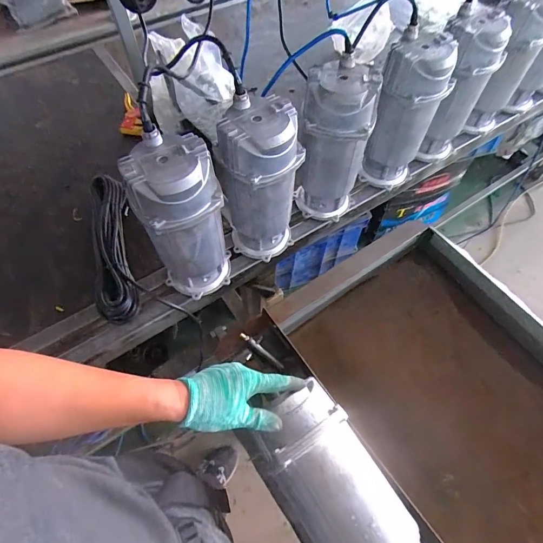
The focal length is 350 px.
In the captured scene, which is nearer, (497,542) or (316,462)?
(316,462)

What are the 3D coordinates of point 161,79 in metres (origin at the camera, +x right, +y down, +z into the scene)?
(-0.275, -0.482, 0.885)

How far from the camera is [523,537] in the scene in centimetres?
62.2

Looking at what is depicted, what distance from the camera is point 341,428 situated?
473 mm

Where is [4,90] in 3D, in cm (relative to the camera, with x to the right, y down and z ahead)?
(-74.3, -50.3, 98.1)

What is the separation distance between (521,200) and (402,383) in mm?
1649

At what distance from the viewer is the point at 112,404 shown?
395 mm

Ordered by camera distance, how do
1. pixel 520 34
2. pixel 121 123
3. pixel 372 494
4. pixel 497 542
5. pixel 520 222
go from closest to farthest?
pixel 372 494 < pixel 497 542 < pixel 520 34 < pixel 121 123 < pixel 520 222

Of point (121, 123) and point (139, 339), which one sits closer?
point (139, 339)

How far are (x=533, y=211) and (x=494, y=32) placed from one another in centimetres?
155.2

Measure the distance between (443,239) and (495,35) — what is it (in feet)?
1.309

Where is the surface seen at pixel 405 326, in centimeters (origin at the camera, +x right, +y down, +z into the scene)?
(30.0, 12.4, 79.1)

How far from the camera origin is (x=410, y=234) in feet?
2.586

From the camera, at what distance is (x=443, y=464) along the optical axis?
712mm

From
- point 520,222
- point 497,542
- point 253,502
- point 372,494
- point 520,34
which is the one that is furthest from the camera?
point 520,222

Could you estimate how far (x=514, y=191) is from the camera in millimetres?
1894

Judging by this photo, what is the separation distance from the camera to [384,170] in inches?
32.31

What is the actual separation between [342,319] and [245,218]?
13.05 inches

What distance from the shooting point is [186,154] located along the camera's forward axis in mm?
488

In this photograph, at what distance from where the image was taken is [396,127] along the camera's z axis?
0.716 metres

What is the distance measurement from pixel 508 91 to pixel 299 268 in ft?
2.930

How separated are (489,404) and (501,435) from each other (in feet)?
0.190

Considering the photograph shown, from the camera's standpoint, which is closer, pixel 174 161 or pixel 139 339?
pixel 174 161
